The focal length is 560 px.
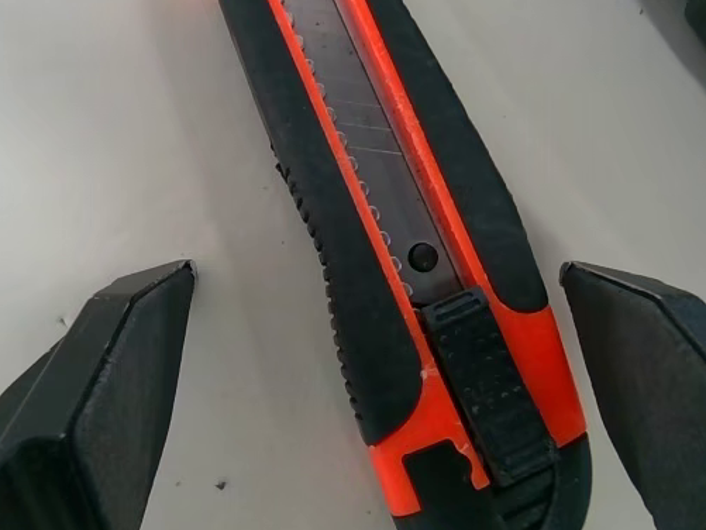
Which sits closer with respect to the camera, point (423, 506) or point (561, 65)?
point (423, 506)

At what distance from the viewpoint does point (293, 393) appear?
0.102 m

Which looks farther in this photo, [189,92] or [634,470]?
[189,92]

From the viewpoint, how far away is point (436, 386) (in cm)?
8.8

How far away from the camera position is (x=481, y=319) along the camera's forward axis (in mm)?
91

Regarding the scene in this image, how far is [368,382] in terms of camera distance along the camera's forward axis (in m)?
0.089

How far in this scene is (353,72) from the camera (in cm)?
9.7

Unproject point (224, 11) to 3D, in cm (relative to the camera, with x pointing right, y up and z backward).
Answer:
(-2.4, 4.7, -10.1)

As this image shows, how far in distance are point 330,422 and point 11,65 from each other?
9.0 centimetres

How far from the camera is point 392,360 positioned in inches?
3.51

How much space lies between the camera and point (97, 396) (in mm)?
63

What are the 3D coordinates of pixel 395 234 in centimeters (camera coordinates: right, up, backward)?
(0.7, 0.5, -9.4)

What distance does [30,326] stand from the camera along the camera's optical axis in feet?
0.322

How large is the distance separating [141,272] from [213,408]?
0.091 feet

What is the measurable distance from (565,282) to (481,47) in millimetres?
52

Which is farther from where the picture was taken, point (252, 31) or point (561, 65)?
point (561, 65)

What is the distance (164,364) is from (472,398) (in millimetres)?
48

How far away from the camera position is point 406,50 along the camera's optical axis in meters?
0.098

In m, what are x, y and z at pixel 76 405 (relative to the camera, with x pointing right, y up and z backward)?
(-0.030, -0.015, -0.060)

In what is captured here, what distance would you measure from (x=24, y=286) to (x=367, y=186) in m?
0.064
